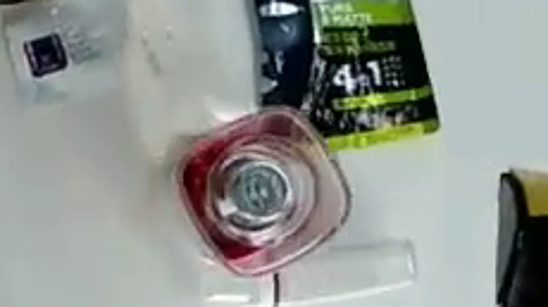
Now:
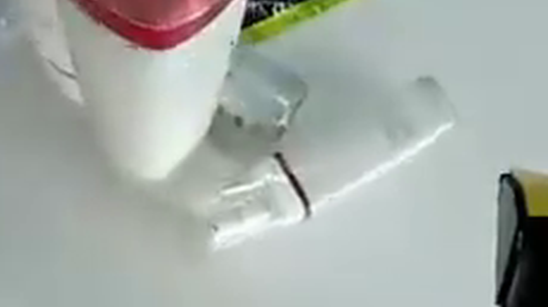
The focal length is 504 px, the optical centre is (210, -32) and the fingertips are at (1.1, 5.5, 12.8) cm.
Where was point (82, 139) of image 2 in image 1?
[147, 192]
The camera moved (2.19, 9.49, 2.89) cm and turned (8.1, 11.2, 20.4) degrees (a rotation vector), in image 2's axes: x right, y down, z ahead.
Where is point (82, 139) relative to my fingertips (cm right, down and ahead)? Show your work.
Same point in image 1: (147, 192)
Lens distortion: too large to triangulate
Depth: about 19.9 cm
Right of the camera: about -5.4 cm
Down from the camera: about 7.2 cm
From the fingertips = (right, down, depth) - fingertips = (-5.4, 7.2, 19.9) - (1.1, 5.5, 12.8) = (-6.5, 1.7, 7.1) cm
If I closed now, would that point be between the fingertips? no
